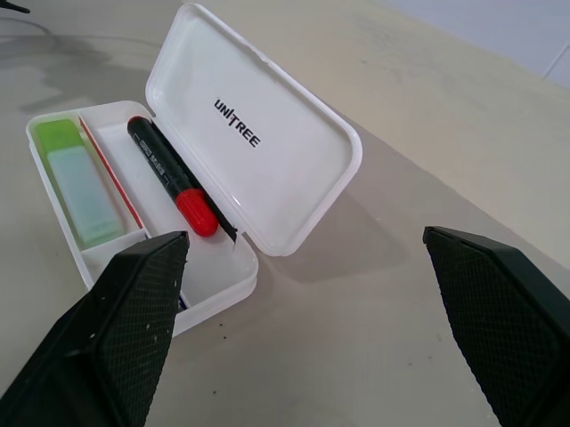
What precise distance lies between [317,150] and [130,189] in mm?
133

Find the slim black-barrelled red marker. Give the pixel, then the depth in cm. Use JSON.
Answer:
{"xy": [169, 177], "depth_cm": 23.2}

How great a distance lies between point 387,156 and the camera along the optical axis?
316 mm

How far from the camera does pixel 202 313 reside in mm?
181

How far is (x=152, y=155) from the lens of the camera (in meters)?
0.243

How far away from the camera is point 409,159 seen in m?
0.317

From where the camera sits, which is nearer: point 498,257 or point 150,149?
point 498,257

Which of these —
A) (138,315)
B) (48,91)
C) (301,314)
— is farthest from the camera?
(48,91)

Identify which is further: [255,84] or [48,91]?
[48,91]

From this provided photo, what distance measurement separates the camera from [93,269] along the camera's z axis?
0.621 ft

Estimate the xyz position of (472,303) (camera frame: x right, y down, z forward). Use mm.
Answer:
(43, 20, 78)

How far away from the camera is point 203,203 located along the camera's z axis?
8.69 inches

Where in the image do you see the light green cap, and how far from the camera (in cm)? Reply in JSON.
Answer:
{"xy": [59, 134], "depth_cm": 23.3}

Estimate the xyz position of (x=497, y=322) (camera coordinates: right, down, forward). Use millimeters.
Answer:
(43, 22, 69)

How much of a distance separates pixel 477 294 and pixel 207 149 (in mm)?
199

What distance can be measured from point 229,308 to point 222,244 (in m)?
0.043

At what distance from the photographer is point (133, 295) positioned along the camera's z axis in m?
0.066

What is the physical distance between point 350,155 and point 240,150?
7.8cm

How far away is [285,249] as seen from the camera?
0.191 meters
